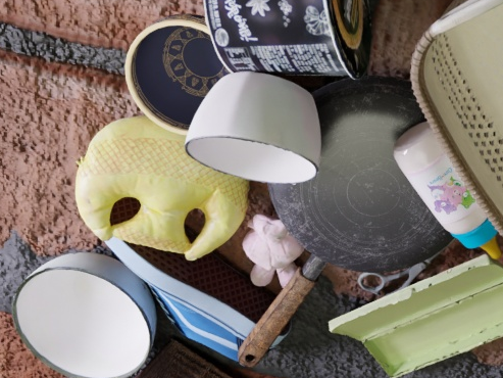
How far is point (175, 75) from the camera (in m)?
0.832
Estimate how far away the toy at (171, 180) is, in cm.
90.7
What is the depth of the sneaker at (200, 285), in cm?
98.3
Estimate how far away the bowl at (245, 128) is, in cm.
79.4
